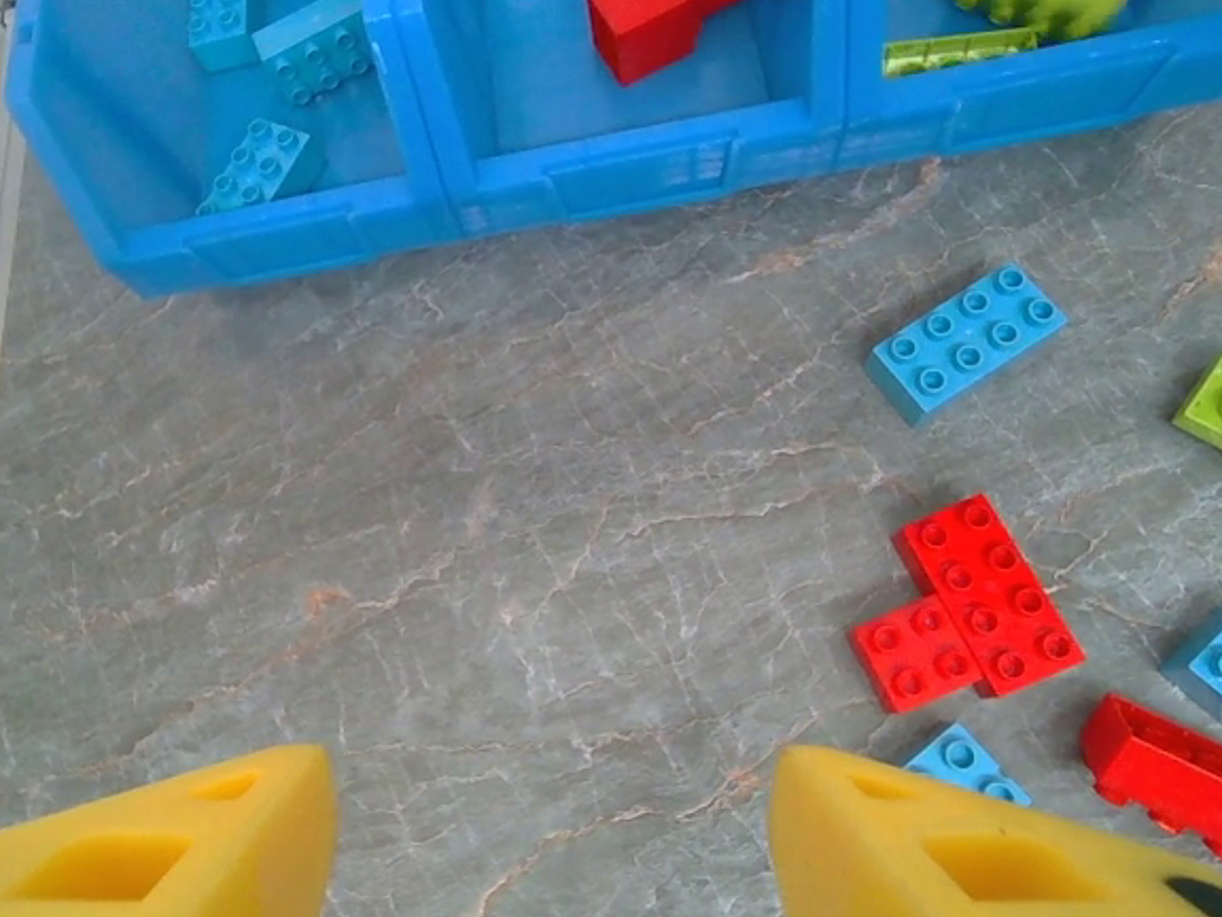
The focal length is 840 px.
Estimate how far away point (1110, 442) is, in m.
0.309
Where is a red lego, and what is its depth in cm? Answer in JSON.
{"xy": [1146, 758], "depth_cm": 24.9}
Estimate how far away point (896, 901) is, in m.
0.063
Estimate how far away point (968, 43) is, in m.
0.348
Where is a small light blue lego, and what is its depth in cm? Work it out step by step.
Location: (1000, 319)
Edges: (883, 393), (1039, 291)
Span in the image = sqrt((1039 - 883)^2 + (393 - 291)^2) = 186 px
True span ≈ 6.7 cm
Depth = focal length * true span / span in the image = 840 * 6.7 / 186 = 30.3 cm
